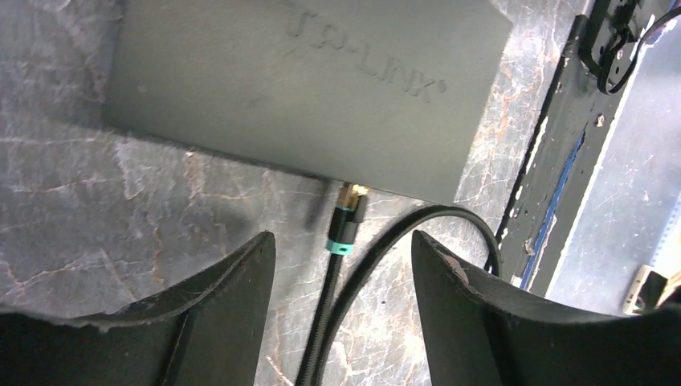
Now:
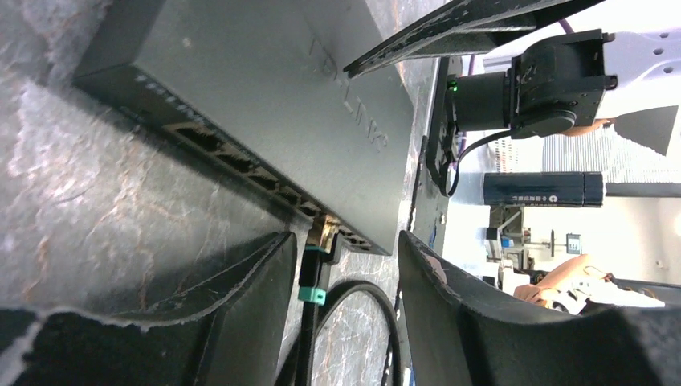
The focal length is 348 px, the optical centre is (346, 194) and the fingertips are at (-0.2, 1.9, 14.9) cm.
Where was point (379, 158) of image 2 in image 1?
[431, 108]
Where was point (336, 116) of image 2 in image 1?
[350, 85]
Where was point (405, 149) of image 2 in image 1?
[487, 77]
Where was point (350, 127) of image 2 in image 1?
[376, 89]
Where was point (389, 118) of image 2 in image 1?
[453, 53]
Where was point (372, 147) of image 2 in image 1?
[416, 100]
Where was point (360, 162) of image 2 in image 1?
[396, 122]
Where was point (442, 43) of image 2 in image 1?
out of view
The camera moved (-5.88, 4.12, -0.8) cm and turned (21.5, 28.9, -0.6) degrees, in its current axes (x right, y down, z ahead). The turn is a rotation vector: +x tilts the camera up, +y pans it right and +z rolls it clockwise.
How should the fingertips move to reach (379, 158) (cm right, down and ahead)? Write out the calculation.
In image 1: (431, 108)
Lens distortion: small
Without the rotation = (431, 108) rotated by (-21.5, -28.9, 0.6) degrees = (250, 243)
Parallax in x = 250 - 379 = -129 px
Pixels from centre = 250 - 346 = -96 px
Depth = (focal length × move right - pixels from centre × move ahead) / parallax = (348 × (-5.88) - (-96) × (-0.8)) / (-129) = (-2046.24 - 76.8) / (-129) = -2123.04 / (-129) = 16.5 cm
Right of the camera = (x - centre x) × depth / focal length = (379 - 346) × 16.5 / 348 = 1.6 cm
Down from the camera = (y - centre y) × depth / focal length = (158 - 194) × 16.5 / 348 = -1.7 cm
From the fingertips = (right, down, depth) - fingertips = (1.6, -1.7, 16.5) - (-0.2, 1.9, 14.9) = (1.8, -3.6, 1.6) cm
Between the fingers? no
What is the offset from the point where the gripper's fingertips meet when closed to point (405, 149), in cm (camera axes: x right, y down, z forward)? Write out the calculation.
In image 1: (487, 77)
Lens distortion: small
Without the rotation = (487, 77) rotated by (-21.5, -28.9, 0.6) degrees = (301, 218)
Parallax in x = 301 - 405 = -104 px
Pixels from centre = 301 - 346 = -45 px
Depth = (focal length × move right - pixels from centre × move ahead) / parallax = (348 × (-5.88) - (-45) × (-0.8)) / (-104) = (-2046.24 - 36) / (-104) = -2082.24 / (-104) = 20.0 cm
Right of the camera = (x - centre x) × depth / focal length = (405 - 346) × 20.0 / 348 = 3.4 cm
Down from the camera = (y - centre y) × depth / focal length = (149 - 194) × 20.0 / 348 = -2.6 cm
From the fingertips = (right, down, depth) - fingertips = (3.4, -2.6, 20.0) - (-0.2, 1.9, 14.9) = (3.6, -4.5, 5.1) cm
Between the fingers? no
